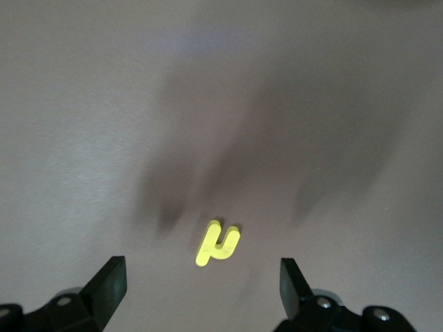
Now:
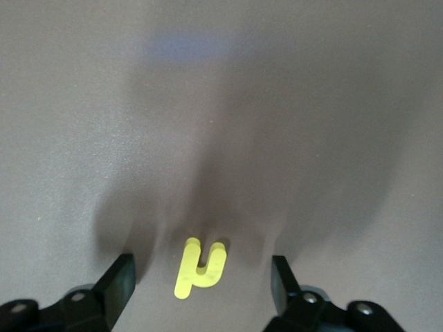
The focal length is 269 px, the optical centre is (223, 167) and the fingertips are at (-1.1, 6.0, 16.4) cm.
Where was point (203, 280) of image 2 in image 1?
[219, 253]
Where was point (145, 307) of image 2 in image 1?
[170, 270]
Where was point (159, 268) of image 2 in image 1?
[185, 241]
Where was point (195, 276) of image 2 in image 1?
[213, 249]
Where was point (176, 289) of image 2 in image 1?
[197, 258]
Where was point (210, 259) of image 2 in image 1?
[227, 238]
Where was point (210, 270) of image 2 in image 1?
[225, 246]
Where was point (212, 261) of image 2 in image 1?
[228, 240]
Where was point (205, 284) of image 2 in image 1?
[220, 257]
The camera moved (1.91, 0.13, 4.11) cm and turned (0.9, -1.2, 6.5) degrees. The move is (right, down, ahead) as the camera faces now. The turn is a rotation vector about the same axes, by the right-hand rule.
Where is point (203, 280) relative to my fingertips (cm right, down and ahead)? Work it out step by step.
Match in image 1: (219, 253)
Lens distortion: small
With the camera's turn undone = (219, 253) rotated by (-0.9, 1.2, -6.5) degrees = (235, 257)
Parallax in x = 235 - 203 = 32 px
Pixels from centre = 235 - 223 = 12 px
Depth = (focal length × move right - pixels from centre × move ahead) / parallax = (269 × 1.91 - 12 × 4.11) / 32 = (513.79 - 49.32) / 32 = 464.47 / 32 = 14.5 cm
Right of the camera = (x - centre x) × depth / focal length = (203 - 223) × 14.5 / 269 = -1.1 cm
Down from the camera = (y - centre y) × depth / focal length = (280 - 167) × 14.5 / 269 = 6.1 cm
From the fingertips = (right, down, depth) - fingertips = (-1.1, 6.1, 14.5) - (-1.1, 6.0, 16.4) = (0.0, 0.1, -1.9) cm
Would closing now pinch that exact spot? yes
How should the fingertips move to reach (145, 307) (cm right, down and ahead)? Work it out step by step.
Match in image 1: (170, 270)
Lens distortion: small
With the camera's turn undone = (170, 270) rotated by (-0.9, 1.2, -6.5) degrees = (188, 280)
Parallax in x = 188 - 145 = 43 px
Pixels from centre = 188 - 223 = -35 px
Depth = (focal length × move right - pixels from centre × move ahead) / parallax = (269 × 1.91 - (-35) × 4.11) / 43 = (513.79 - (-143.85)) / 43 = 657.64 / 43 = 15.3 cm
Right of the camera ≈ -4.5 cm
Down from the camera ≈ 8.1 cm
From the fingertips = (right, down, depth) - fingertips = (-4.5, 8.1, 15.3) - (-1.1, 6.0, 16.4) = (-3.4, 2.1, -1.1) cm
Would closing now pinch that exact spot? no
